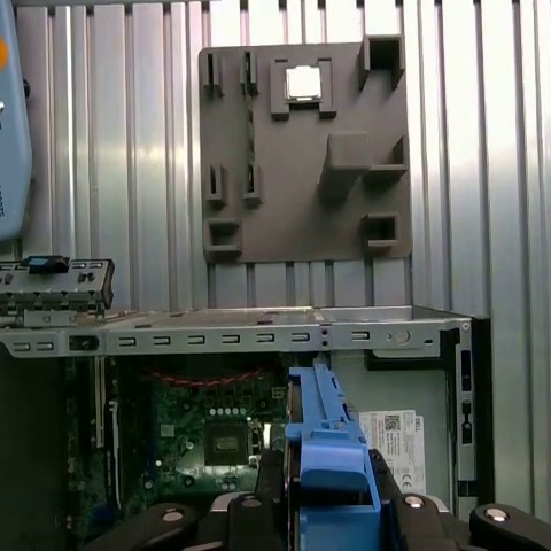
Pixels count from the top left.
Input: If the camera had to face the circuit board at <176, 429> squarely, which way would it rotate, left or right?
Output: Left.
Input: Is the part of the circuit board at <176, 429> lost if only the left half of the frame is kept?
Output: No.
